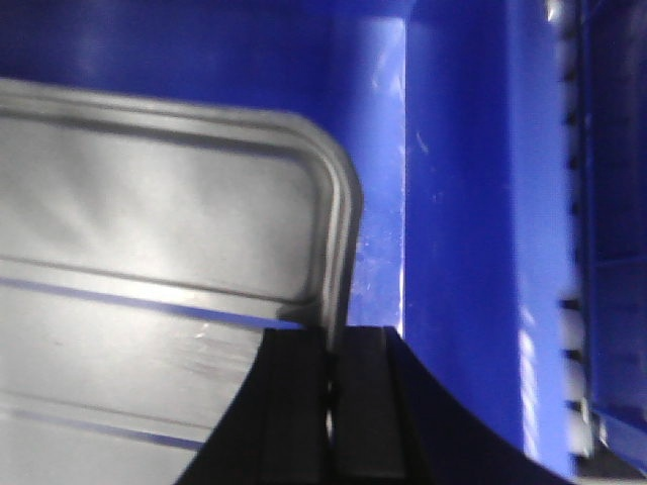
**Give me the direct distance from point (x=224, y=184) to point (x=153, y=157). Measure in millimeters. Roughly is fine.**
Looks like 20 mm.

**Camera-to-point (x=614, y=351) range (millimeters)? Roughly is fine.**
324 mm or so.

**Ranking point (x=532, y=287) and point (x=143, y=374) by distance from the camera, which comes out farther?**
Point (x=143, y=374), I'd say.

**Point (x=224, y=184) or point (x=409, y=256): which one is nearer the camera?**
The closer one is point (x=224, y=184).

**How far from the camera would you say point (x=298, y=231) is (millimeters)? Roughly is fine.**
Around 120 mm.

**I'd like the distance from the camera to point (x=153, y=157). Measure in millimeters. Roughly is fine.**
Depth: 127 mm.

